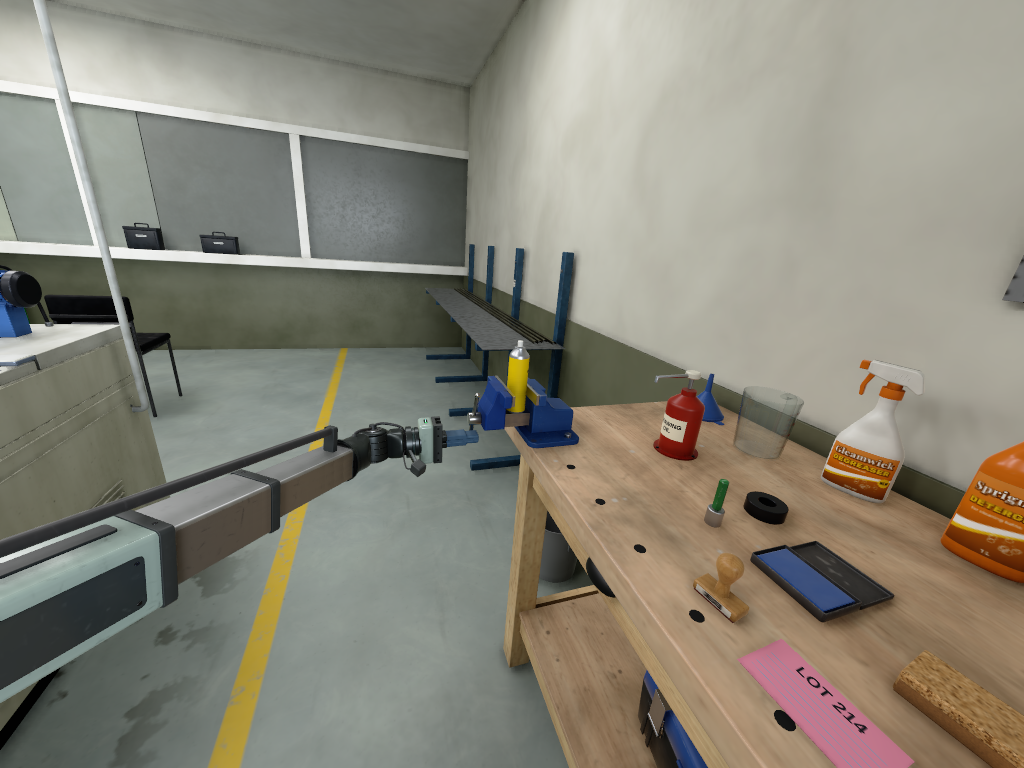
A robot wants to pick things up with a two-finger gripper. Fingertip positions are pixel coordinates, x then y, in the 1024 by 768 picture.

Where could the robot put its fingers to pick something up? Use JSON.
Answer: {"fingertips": [[706, 562], [748, 592]]}

